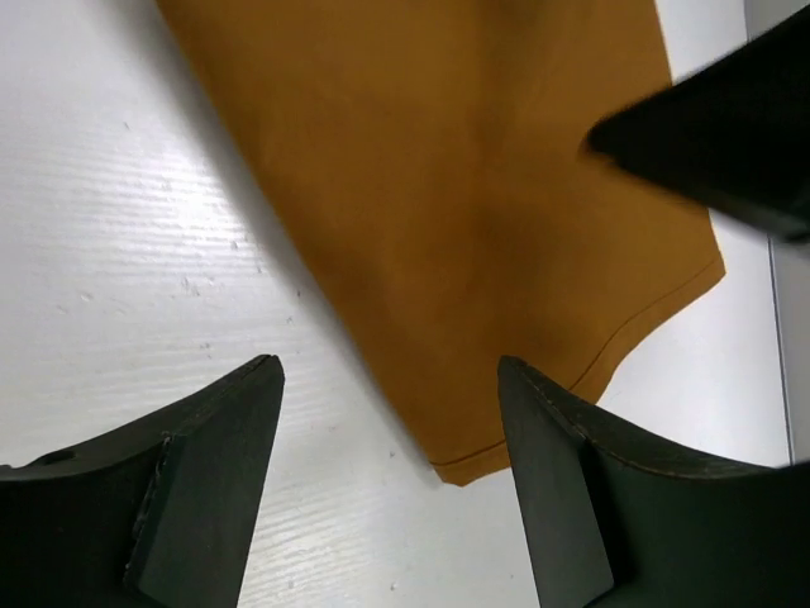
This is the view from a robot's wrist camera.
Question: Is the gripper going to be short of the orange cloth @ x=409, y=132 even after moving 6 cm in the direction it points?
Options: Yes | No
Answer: Yes

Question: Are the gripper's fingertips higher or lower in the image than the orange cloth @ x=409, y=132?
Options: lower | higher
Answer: lower

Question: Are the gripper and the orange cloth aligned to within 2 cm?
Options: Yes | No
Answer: Yes

